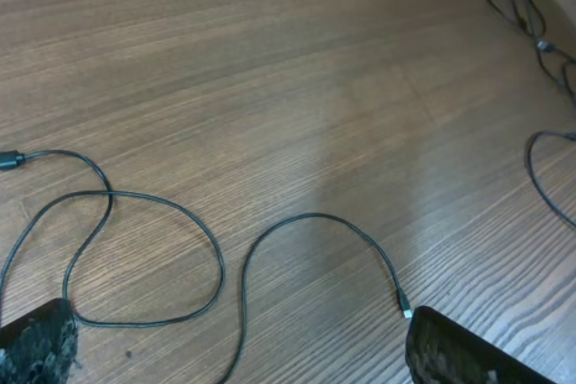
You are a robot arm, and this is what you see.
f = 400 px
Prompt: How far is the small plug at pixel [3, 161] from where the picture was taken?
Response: 330 mm

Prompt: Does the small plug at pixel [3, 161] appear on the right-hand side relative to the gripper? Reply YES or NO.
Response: NO

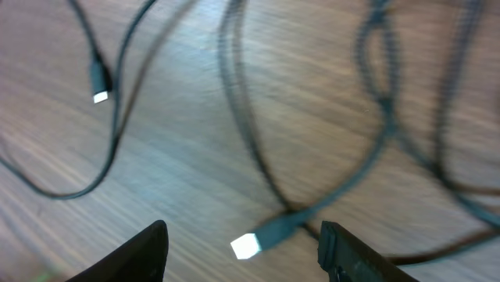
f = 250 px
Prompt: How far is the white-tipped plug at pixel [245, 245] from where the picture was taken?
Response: 170 mm

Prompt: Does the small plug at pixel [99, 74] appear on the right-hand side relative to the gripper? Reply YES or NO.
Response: NO

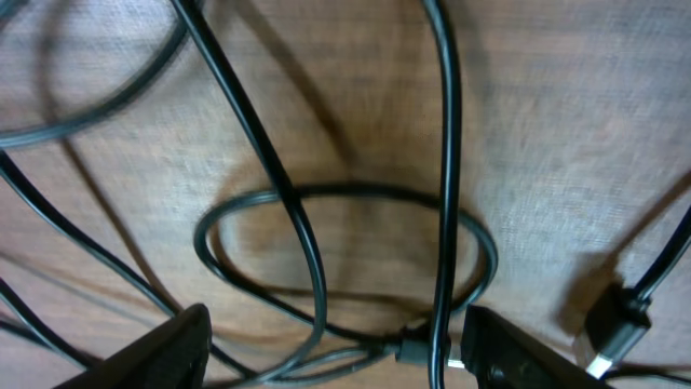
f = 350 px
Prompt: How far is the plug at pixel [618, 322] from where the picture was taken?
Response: 93 mm

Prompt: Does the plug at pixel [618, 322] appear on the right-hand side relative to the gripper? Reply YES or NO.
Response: YES

